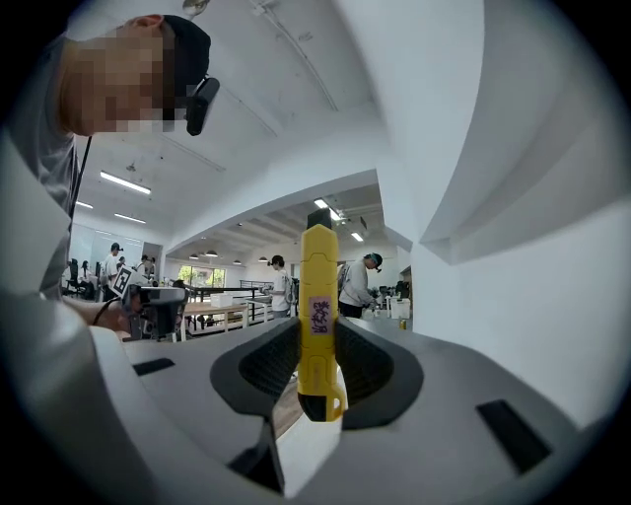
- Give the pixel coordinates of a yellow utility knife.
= <317, 297>
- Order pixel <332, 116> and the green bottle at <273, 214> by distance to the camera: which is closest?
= no green bottle visible
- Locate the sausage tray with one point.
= no sausage tray in view
